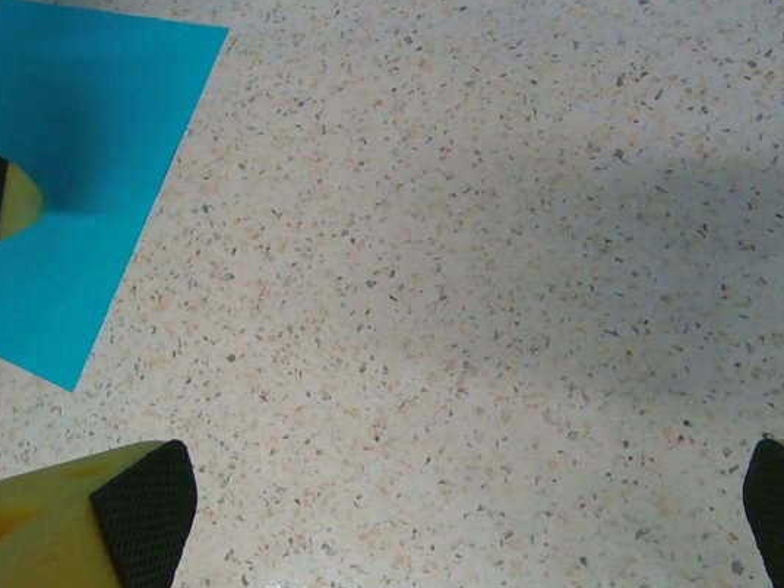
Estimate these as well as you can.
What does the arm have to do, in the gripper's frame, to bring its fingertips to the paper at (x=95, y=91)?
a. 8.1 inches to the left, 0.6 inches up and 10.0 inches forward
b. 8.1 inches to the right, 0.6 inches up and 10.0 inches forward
a. 8.1 inches to the left, 0.6 inches up and 10.0 inches forward
